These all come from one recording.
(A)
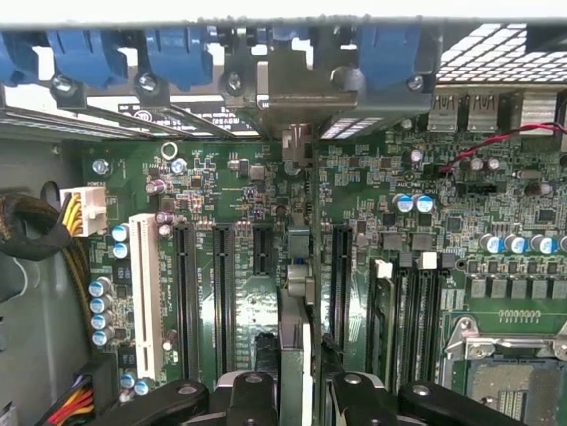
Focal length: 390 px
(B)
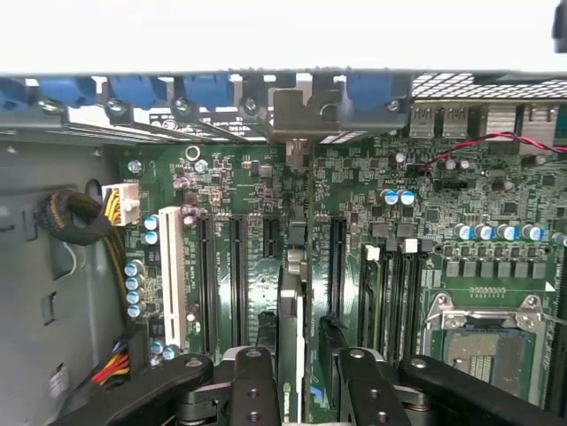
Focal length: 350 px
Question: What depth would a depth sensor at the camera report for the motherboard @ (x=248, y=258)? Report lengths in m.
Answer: 0.220 meters.

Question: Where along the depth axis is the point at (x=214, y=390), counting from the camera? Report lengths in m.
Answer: 0.093 meters.

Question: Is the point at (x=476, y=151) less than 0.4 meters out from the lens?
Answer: Yes.

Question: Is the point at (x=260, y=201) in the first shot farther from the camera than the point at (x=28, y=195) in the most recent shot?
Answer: Yes.

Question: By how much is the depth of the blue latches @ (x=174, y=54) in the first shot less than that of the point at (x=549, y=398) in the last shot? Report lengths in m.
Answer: 0.149 meters.

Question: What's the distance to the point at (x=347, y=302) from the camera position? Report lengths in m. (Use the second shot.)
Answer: 0.220 meters.

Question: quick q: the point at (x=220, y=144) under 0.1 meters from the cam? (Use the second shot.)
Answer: No.

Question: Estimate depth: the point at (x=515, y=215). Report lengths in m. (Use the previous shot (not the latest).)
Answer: 0.199 meters.

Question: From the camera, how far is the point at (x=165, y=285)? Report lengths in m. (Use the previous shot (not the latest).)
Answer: 0.208 meters.

